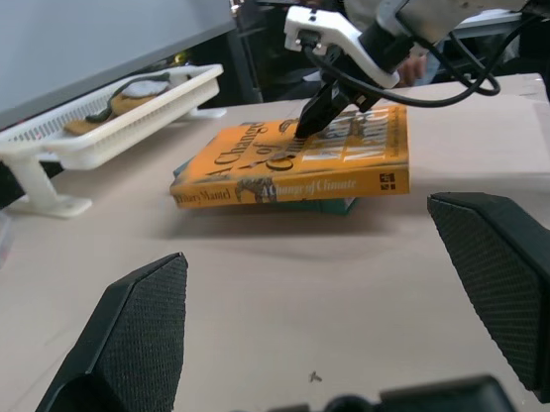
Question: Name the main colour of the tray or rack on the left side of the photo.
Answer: It is white or off-white.

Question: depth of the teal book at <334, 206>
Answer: I'd say 37.6 centimeters.

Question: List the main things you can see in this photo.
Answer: In view are two stacked books on a table, a white rack holding a few items, part of a robot arm with a black cable, and dark gripper fingers at the edges.

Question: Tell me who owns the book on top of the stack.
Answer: I can't tell who owns the book from this photo.

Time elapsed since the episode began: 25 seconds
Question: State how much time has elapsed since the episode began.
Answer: 25 seconds have elapsed since the episode began.

